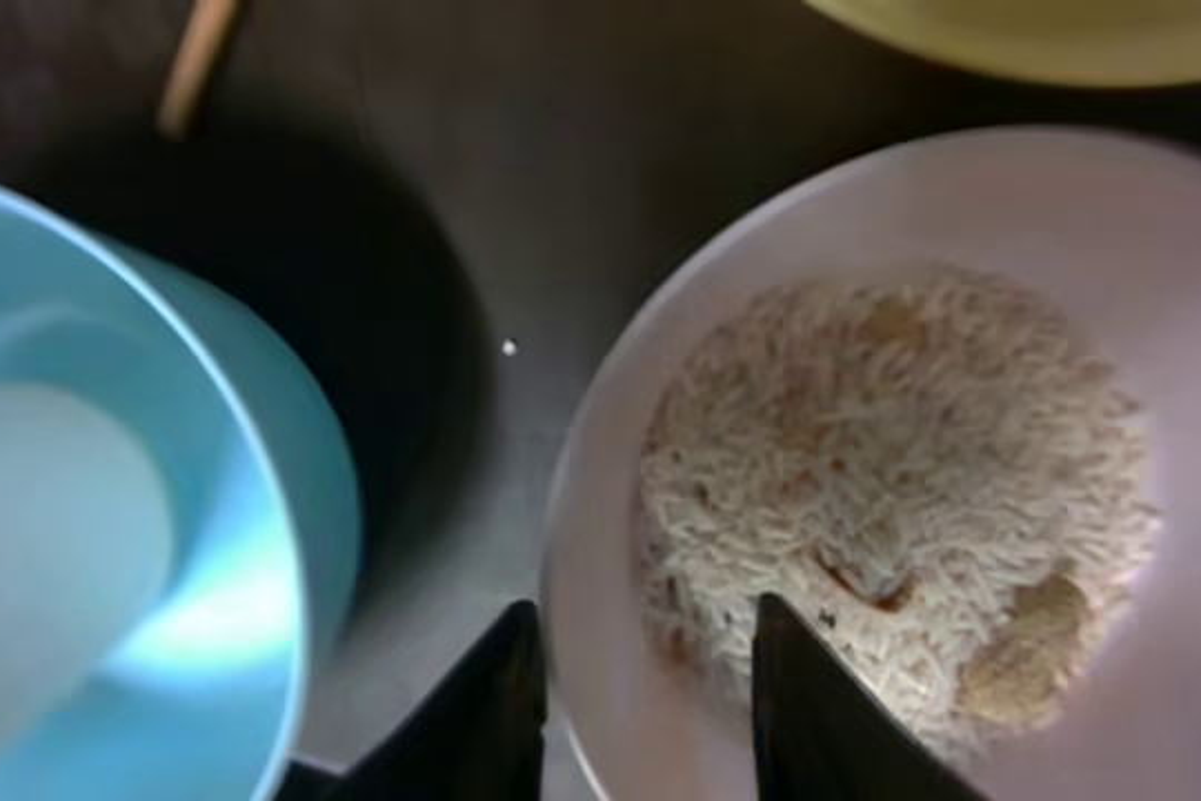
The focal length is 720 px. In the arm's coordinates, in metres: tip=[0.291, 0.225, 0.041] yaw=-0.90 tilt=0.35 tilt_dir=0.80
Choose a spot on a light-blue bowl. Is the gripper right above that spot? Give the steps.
Light-blue bowl: at (65, 312)
Spot straight below the gripper: (641, 591)
Offset right in the image ≈ -0.109 m
Offset up in the image ≈ 0.047 m
Image right, in the arm's axes = (cos(yaw), sin(yaw)) = (cos(-0.90), sin(-0.90)) = (0.622, -0.783)
Image up, in the arm's axes = (-sin(yaw), cos(yaw)) = (0.783, 0.622)
Move = offset right × image right + offset up × image up = -0.109 × (0.622, -0.783) + 0.047 × (0.783, 0.622) = (-0.031, 0.115) m
New position = tip + move = (0.291, 0.225) + (-0.031, 0.115) = (0.260, 0.340) m
Length of the move = √((-0.031)² + 0.115²) = 0.119 m
Lined up (within 0.02 m)? 0.119 ≥ 0.02, so no
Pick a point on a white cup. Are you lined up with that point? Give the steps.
White cup: at (50, 510)
Spot straight below the gripper: (641, 591)
Offset right in the image ≈ -0.094 m
Offset up in the image ≈ 0.015 m
Image right, in the arm's axes = (cos(yaw), sin(yaw)) = (cos(-0.90), sin(-0.90)) = (0.622, -0.783)
Image up, in the arm's axes = (-sin(yaw), cos(yaw)) = (0.783, 0.622)
Move = offset right × image right + offset up × image up = -0.094 × (0.622, -0.783) + 0.015 × (0.783, 0.622) = (-0.047, 0.083) m
New position = tip + move = (0.291, 0.225) + (-0.047, 0.083) = (0.244, 0.308) m
Length of the move = √((-0.047)² + 0.083²) = 0.095 m
Lined up (within 0.02 m)? 0.095 ≥ 0.02, so no
